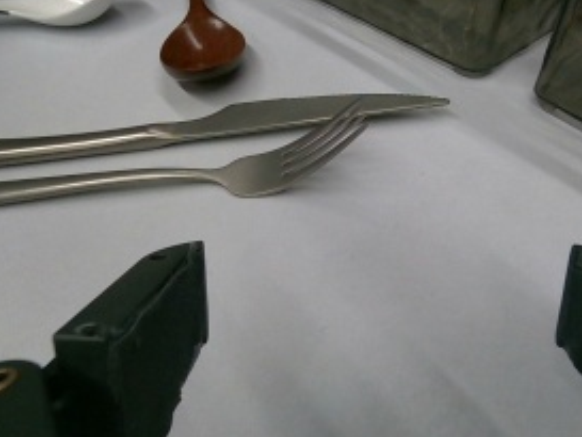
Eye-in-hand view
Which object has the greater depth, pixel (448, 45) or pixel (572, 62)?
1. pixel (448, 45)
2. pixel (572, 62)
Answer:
1
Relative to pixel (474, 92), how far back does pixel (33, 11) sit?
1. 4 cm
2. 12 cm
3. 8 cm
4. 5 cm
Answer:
3
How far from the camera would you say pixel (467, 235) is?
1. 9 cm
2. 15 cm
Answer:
2
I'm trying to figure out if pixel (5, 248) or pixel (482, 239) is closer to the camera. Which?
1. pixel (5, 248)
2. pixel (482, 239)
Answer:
2
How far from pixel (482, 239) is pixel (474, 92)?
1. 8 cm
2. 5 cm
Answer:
1
